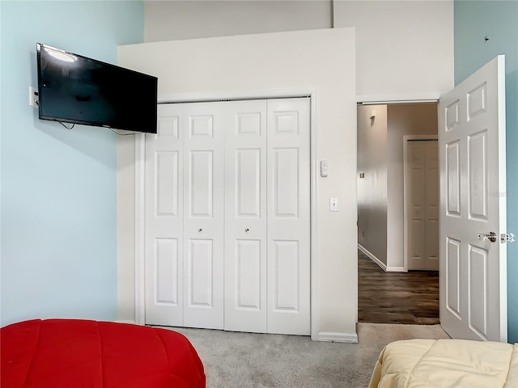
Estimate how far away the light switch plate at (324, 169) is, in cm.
247.9
